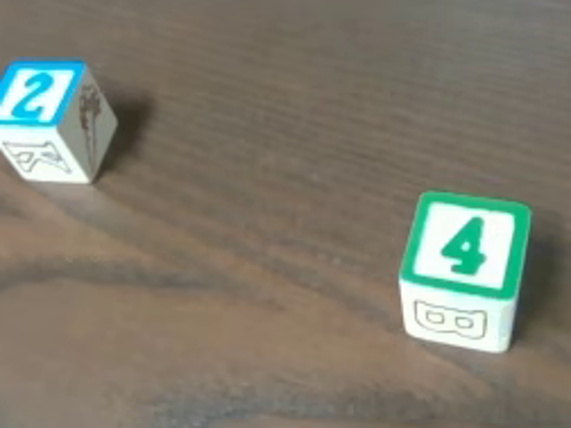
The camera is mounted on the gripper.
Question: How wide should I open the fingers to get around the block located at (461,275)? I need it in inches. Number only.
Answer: 1.1

